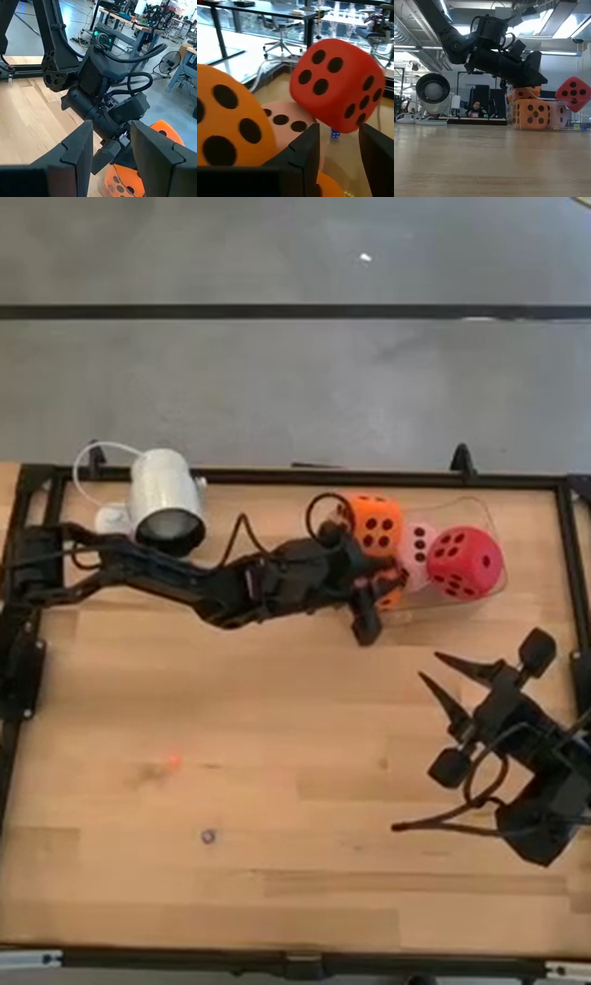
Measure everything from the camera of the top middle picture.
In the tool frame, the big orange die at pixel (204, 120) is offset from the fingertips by 68 mm to the left, 16 mm up and 18 mm back.
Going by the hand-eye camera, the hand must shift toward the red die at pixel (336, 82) up.
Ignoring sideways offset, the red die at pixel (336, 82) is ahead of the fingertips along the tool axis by 65 mm.
